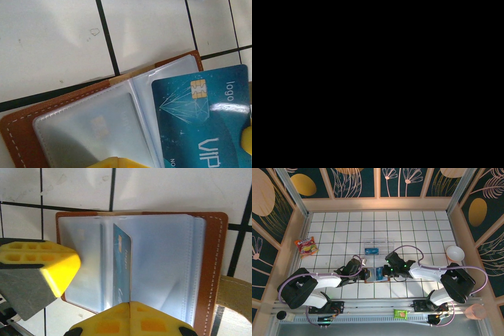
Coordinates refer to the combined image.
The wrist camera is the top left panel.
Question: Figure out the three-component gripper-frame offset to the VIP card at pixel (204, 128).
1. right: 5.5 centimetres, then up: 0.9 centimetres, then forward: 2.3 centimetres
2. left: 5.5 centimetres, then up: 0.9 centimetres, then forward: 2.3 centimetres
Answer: 1

